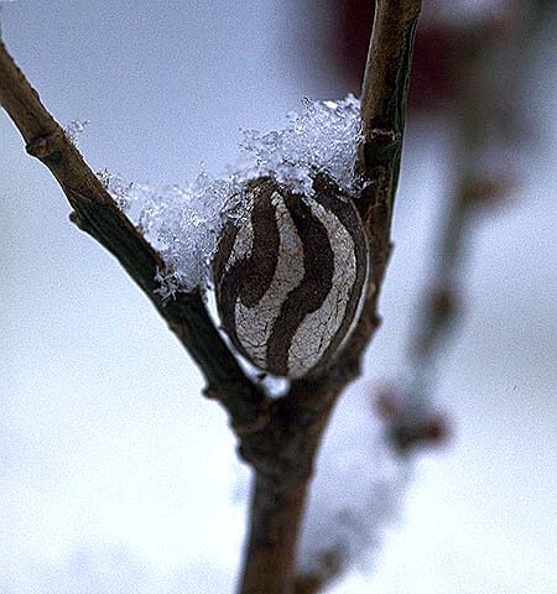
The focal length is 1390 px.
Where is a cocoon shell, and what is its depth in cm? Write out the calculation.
Location: (292, 275)
Edge pixels: (277, 374), (319, 176)
Size in pixels = sqrt((319 - 277)^2 + (374 - 176)^2) = 202 px
True size: about 1.2 cm
Depth = focal length * true size / size in pixels = 1390 * 1.2 / 202 = 8.3 cm
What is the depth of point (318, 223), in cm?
7.8
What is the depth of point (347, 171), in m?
0.081
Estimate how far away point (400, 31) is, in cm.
7.7
